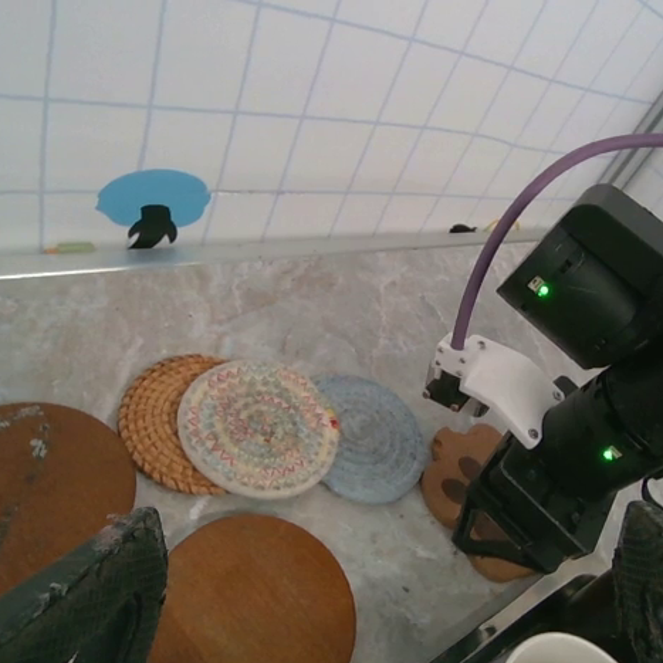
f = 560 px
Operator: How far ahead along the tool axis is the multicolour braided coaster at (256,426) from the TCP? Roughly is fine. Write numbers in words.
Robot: Twenty-three centimetres.
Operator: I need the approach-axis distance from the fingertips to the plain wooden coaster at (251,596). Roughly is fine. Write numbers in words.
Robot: Thirteen centimetres.
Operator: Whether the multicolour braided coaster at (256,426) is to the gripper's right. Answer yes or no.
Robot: No.
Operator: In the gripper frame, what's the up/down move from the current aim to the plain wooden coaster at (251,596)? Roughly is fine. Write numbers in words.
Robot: Eighteen centimetres down.
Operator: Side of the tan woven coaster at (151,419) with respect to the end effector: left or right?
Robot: Left.
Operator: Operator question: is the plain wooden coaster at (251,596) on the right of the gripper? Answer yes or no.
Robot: No.
